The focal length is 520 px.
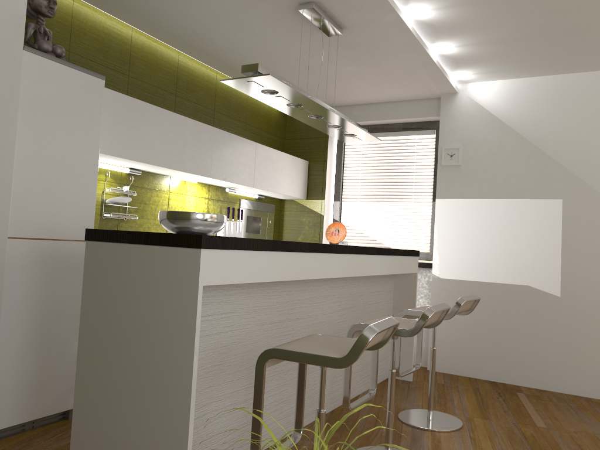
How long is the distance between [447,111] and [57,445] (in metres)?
4.21

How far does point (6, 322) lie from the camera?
271 centimetres

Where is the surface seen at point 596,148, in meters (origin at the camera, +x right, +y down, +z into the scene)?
(2.51, -0.65, 4.40)

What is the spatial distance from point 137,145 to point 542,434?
330cm

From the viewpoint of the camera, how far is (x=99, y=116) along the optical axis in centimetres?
318

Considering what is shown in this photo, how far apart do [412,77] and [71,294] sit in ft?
10.9

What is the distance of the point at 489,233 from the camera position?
188 inches

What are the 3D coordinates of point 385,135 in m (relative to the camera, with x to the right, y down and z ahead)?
(0.93, -0.97, 5.62)

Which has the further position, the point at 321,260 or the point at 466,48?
the point at 466,48

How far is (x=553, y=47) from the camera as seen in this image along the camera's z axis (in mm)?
3993

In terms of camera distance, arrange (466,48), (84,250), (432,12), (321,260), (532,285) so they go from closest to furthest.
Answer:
(321,260)
(84,250)
(432,12)
(466,48)
(532,285)

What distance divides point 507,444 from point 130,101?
327 cm

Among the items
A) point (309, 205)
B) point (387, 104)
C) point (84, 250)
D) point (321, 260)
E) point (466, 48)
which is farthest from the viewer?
point (309, 205)

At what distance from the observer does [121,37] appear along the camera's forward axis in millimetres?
3895

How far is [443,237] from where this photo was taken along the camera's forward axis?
4968 mm

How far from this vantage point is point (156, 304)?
207cm

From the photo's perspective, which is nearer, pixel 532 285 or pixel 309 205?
pixel 532 285

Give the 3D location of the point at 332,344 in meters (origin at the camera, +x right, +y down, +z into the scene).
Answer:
(0.13, 0.46, 2.01)

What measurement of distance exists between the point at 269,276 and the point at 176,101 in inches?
101

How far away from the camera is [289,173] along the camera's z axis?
5480 mm

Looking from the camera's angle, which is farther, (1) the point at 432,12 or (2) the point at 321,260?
(1) the point at 432,12

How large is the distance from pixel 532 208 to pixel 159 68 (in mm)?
3425

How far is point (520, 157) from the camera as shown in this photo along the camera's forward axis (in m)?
4.69
